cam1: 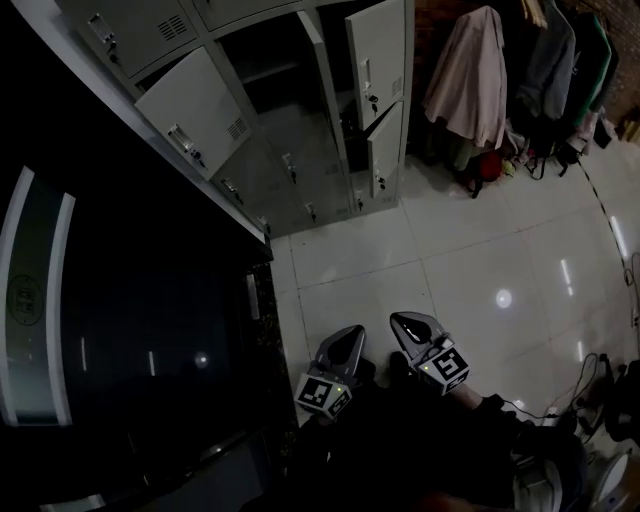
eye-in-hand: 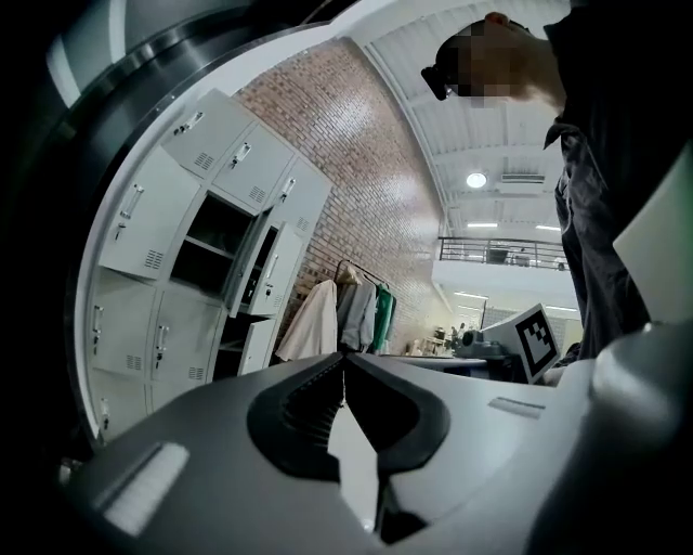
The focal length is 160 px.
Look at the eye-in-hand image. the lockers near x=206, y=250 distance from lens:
2.0 feet
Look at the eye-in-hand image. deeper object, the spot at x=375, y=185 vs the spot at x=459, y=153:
the spot at x=459, y=153
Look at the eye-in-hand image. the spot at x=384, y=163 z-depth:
7.6 feet
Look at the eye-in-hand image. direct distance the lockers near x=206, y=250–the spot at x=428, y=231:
16.0 feet
